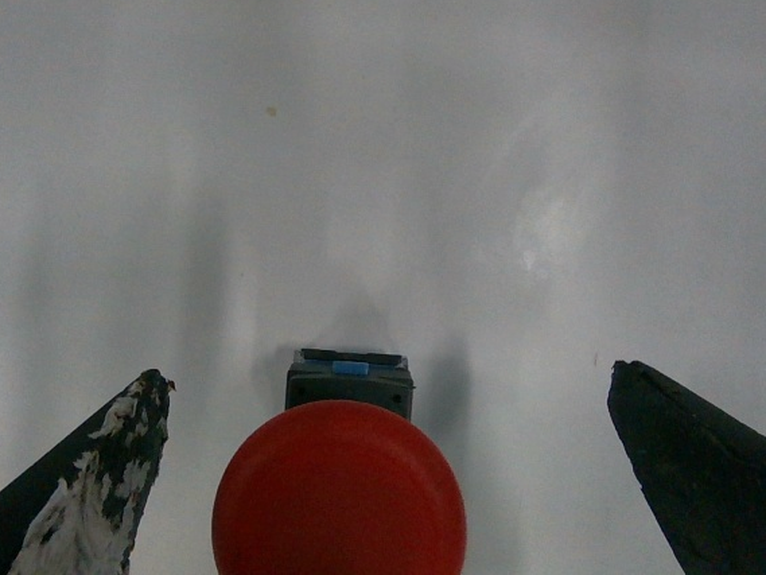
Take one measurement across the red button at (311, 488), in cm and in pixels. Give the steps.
True size: about 3.6 cm
Edges: (218, 488), (458, 488)
Size in the image = 458 - 218 = 240 px
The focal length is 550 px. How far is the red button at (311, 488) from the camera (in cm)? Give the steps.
Depth = focal length * true size / size in the image = 550 * 3.6 / 240 = 8.2 cm
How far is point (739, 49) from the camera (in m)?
0.154
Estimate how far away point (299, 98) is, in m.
0.153
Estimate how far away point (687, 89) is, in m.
0.154
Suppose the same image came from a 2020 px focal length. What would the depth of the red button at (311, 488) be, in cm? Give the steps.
Depth = focal length * true size / size in the image = 2020 * 3.6 / 240 = 30.3 cm
